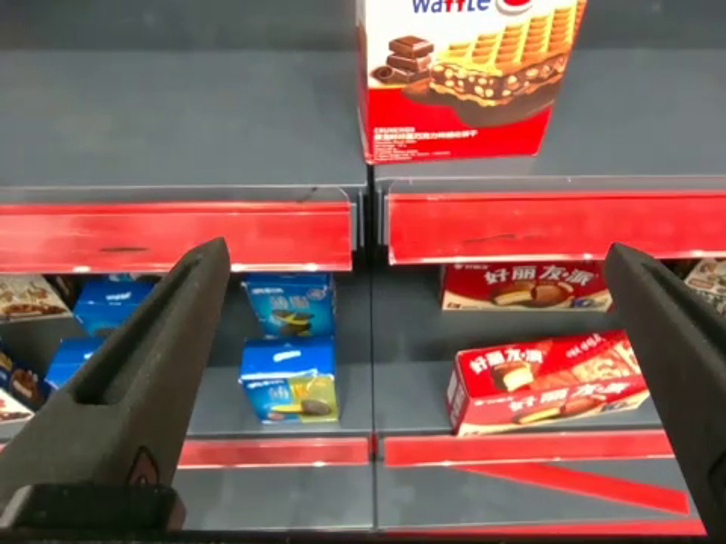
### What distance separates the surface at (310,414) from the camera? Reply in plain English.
Roughly 58.6 centimetres.

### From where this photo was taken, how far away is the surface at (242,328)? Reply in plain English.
Close to 68.0 centimetres.

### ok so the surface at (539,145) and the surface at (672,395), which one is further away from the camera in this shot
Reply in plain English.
The surface at (539,145), by depth.

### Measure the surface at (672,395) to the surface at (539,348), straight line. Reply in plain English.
That's roughly 46.5 centimetres.

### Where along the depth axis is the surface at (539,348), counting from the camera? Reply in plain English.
It's 53.5 centimetres away.

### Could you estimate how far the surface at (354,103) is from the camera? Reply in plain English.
I'd estimate 31.3 centimetres.

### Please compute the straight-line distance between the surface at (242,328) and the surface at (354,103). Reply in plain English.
44.0 centimetres

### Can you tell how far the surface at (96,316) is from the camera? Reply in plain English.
Its depth is about 58.0 centimetres.

